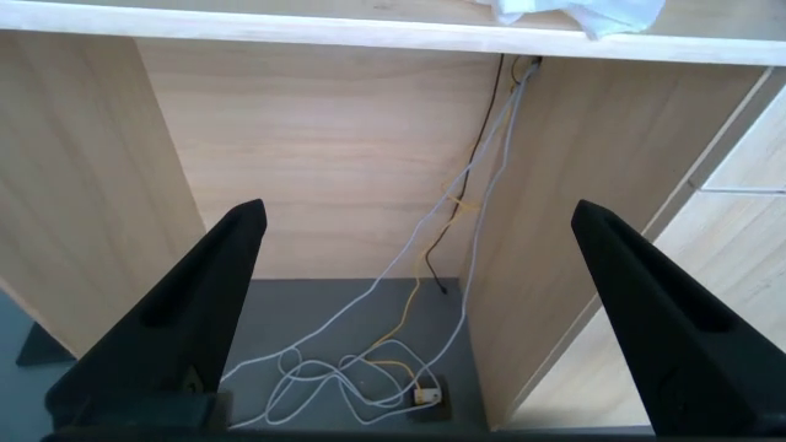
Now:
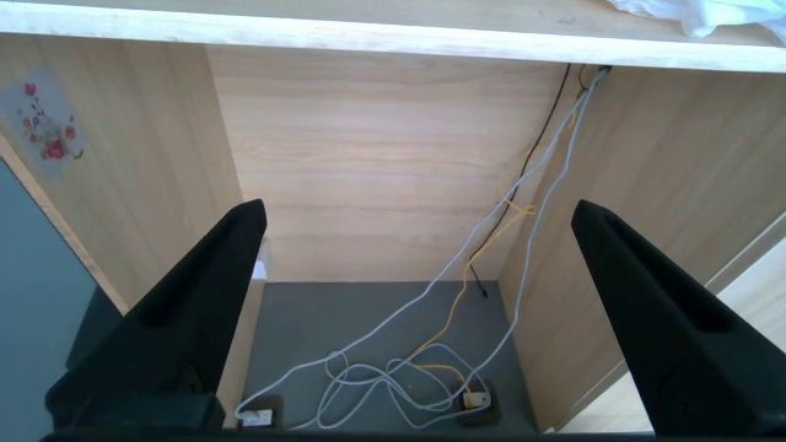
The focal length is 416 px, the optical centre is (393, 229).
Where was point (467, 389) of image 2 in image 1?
[417, 385]
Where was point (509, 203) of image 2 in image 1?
[454, 199]
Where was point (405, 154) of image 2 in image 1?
[349, 150]
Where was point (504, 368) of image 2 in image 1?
[459, 365]
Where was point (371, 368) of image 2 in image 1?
[323, 365]
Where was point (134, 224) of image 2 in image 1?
[29, 213]
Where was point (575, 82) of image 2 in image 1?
[508, 77]
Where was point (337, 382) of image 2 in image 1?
[288, 378]
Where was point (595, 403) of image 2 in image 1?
[530, 397]
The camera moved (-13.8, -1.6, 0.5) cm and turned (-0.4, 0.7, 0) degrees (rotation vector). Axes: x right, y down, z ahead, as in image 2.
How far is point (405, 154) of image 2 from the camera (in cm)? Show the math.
Match in image 1: (349, 150)
Lens distortion: small
Without the rotation = (349, 150) rotated by (0.4, -0.7, 0) degrees = (344, 147)
Parallax in x = 344 - 405 = -61 px
Pixels from centre = 344 - 393 = -49 px
Depth = (focal length * move right - pixels from centre * move ahead) / parallax = (416 * (-13.8) - (-49) * 0.5) / (-61) = (-5740.8 - (-24.5)) / (-61) = -5716.3 / (-61) = 93.7 cm
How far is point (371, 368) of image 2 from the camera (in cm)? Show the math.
Match in image 1: (323, 365)
Lens distortion: small
Without the rotation = (323, 365) rotated by (0.4, -0.7, 0) degrees = (318, 362)
Parallax in x = 318 - 371 = -53 px
Pixels from centre = 318 - 393 = -75 px
Depth = (focal length * move right - pixels from centre * move ahead) / parallax = (416 * (-13.8) - (-75) * 0.5) / (-53) = (-5740.8 - (-37.5)) / (-53) = -5703.3 / (-53) = 107.6 cm
